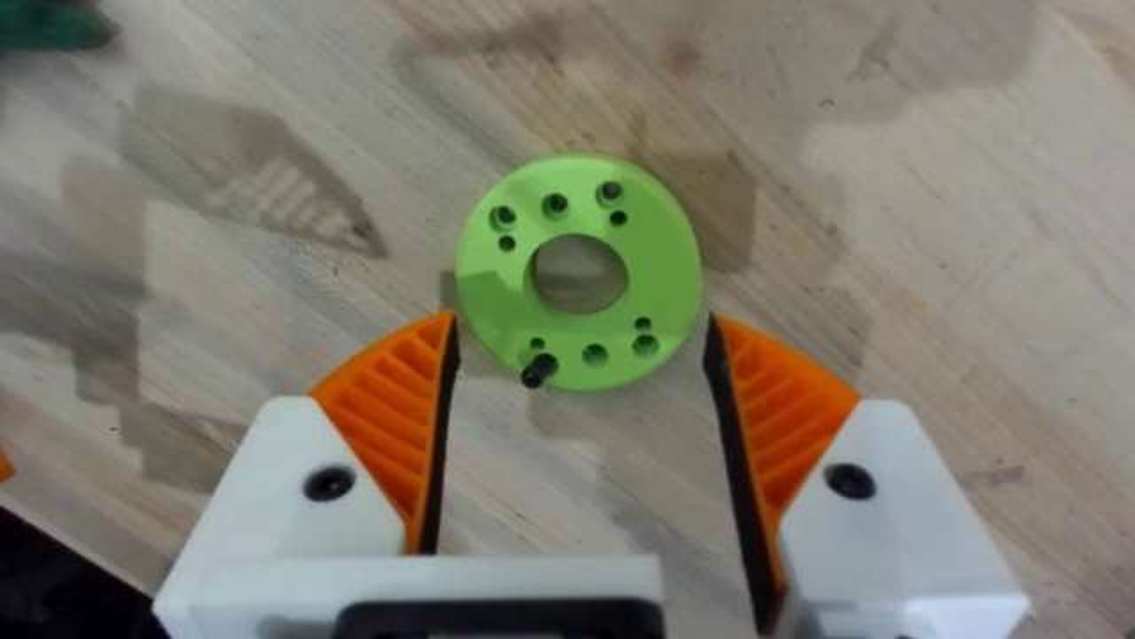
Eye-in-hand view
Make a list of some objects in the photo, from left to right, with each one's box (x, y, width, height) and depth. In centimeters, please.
- black screw: [303, 465, 52, 37]; 10.2 cm
- green round disc: [456, 154, 246, 236]; 22.9 cm
- black screw: [520, 353, 39, 36]; 25.0 cm

